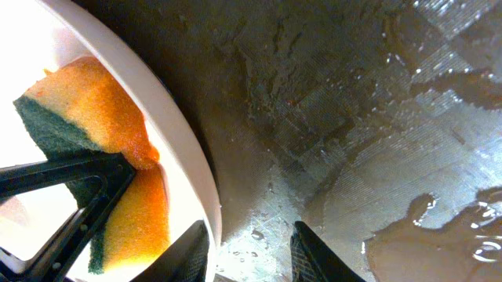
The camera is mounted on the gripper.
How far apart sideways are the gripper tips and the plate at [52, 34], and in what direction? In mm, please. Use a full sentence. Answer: The left-right offset of the plate at [52, 34] with respect to the end effector is 84 millimetres left.
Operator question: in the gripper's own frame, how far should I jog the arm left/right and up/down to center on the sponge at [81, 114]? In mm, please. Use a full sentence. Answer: The sideways and vertical offset from the gripper's axis to the sponge at [81, 114] is 64 millimetres left and 40 millimetres up.
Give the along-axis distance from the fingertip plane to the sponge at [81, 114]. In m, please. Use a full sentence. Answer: The axial distance from the jaws to the sponge at [81, 114] is 0.020 metres.
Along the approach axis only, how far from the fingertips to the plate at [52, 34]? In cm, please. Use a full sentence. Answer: Ignoring sideways offset, the plate at [52, 34] is ahead of the fingertips along the gripper's axis by 4.5 centimetres.
